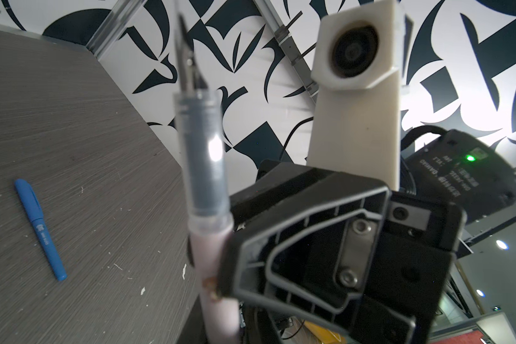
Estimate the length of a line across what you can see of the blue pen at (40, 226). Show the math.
Physical size ≈ 13.9 cm
Edge pixels: (20, 179), (63, 279)
Size in pixels = √((63 − 20)² + (279 − 179)²) = 109 px
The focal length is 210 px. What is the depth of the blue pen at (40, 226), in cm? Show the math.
Depth = focal length × physical size ÷ size in pixels = 210 × 13.9 ÷ 109 = 26.8 cm
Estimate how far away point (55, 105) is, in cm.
40.5
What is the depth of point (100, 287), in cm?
30.6
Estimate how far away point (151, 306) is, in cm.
35.4
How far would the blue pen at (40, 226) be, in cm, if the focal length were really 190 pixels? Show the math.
Depth = focal length × physical size ÷ size in pixels = 190 × 13.9 ÷ 109 = 24.2 cm
